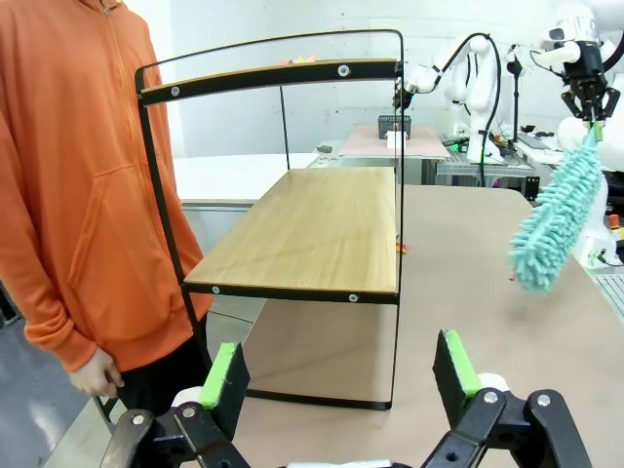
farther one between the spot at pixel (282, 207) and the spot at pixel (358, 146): spot at pixel (358, 146)
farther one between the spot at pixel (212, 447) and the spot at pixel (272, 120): spot at pixel (272, 120)
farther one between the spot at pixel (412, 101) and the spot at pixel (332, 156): spot at pixel (412, 101)
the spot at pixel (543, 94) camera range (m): 2.80
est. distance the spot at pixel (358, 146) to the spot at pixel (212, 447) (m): 2.07
